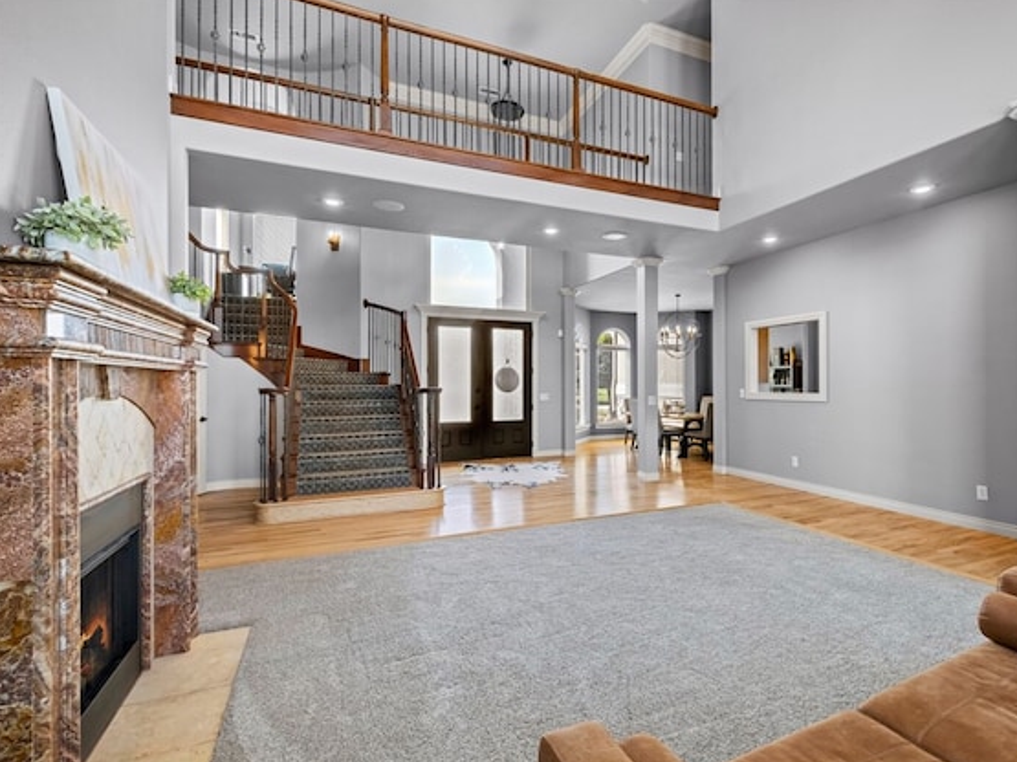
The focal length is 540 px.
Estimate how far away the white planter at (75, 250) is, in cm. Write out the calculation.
Opposite edges: (43, 238), (99, 257)
True size ≈ 18.3 cm
Size in pixels = √((99 − 43)² + (257 − 238)²) = 59 px
Depth = focal length × true size ÷ size in pixels = 540 × 18.3 ÷ 59 = 167.5 cm
